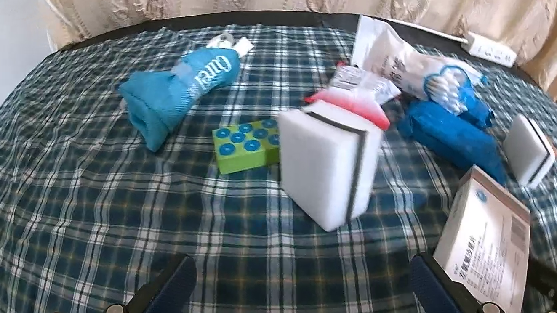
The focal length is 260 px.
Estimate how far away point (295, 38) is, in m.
0.31
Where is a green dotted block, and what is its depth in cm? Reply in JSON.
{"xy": [243, 147], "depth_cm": 15.4}
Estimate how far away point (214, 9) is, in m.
0.35
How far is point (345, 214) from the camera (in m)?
0.13
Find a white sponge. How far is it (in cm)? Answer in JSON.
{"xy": [329, 147], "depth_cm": 10.3}
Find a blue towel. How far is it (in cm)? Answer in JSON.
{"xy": [158, 99], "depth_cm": 15.0}
